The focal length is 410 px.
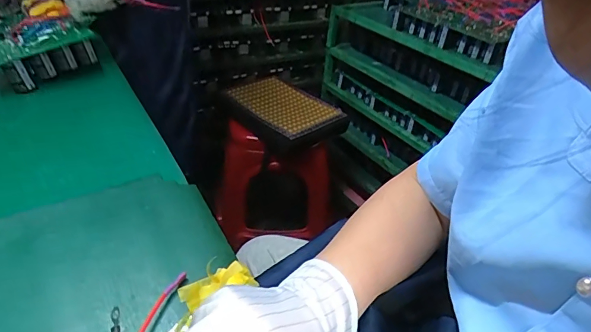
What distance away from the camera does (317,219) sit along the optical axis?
3.970 feet

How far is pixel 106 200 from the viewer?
0.45 metres

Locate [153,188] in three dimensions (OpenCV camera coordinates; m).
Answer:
(-0.161, 0.026, 0.466)

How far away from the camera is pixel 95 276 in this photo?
0.37 m

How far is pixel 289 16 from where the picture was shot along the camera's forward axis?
158.9cm

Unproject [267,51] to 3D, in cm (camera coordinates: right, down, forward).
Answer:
(-10.5, -43.5, 156.6)

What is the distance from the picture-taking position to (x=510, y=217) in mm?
295

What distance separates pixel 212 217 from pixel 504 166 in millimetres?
279

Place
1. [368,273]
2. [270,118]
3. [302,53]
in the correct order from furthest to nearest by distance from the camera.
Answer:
[302,53]
[270,118]
[368,273]

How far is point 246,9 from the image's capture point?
1.48m

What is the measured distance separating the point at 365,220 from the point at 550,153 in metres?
0.15

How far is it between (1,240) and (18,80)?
0.33 m

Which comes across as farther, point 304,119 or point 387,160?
point 387,160

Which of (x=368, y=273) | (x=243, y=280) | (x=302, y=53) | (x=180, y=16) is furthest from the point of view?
(x=302, y=53)

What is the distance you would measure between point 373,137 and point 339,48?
0.31 meters

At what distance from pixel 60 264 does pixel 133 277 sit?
0.07m

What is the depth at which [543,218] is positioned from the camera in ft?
0.88

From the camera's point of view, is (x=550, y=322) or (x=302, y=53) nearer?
(x=550, y=322)

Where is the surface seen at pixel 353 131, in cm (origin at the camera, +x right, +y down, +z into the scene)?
(18.5, -10.8, 129.9)

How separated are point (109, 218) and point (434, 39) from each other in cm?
87.2

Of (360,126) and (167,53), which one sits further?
(360,126)

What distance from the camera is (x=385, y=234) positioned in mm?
359

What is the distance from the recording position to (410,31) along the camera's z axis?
1.08 m
